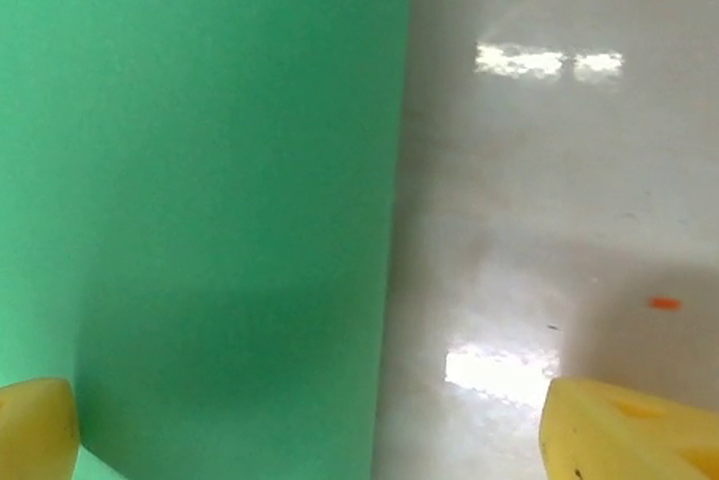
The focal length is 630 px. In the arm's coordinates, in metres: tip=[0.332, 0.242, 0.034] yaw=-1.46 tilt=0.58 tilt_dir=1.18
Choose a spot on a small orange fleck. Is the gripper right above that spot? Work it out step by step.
Small orange fleck: pixel (662, 303)
Spot straight below the gripper: (310, 407)
Gap right in the picture ≈ 0.044 m
Gap up in the picture ≈ 0.016 m
Picture right, in the arm's axes = (cos(yaw), sin(yaw)) = (cos(-1.46), sin(-1.46)) = (0.111, -0.994)
Picture up, in the arm's axes = (-sin(yaw), cos(yaw)) = (0.994, 0.111)
Move = gap right × picture right + gap up × picture up = 0.044 × (0.111, -0.994) + 0.016 × (0.994, 0.111) = (0.021, -0.042) m
Target = tip + move = (0.332, 0.242) + (0.021, -0.042) = (0.353, 0.200) m
Distance to move = √(0.021² + (-0.042)²) = 0.047 m
Lined up (within 0.02 m)? 0.047 ≥ 0.02, so no
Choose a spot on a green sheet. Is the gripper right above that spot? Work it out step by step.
Green sheet: pixel (152, 32)
Spot straight below the gripper: (310, 407)
Gap right in the picture ≈ -0.013 m
Gap up in the picture ≈ 0.055 m
Picture right, in the arm's axes = (cos(yaw), sin(yaw)) = (cos(-1.46), sin(-1.46)) = (0.111, -0.994)
Picture up, in the arm's axes = (-sin(yaw), cos(yaw)) = (0.994, 0.111)
Move = gap right × picture right + gap up × picture up = -0.013 × (0.111, -0.994) + 0.055 × (0.994, 0.111) = (0.053, 0.019) m
Target = tip + move = (0.332, 0.242) + (0.053, 0.019) = (0.385, 0.261) m
Distance to move = √(0.053² + 0.019²) = 0.056 m
Lined up (within 0.02 m)? 0.056 ≥ 0.02, so no
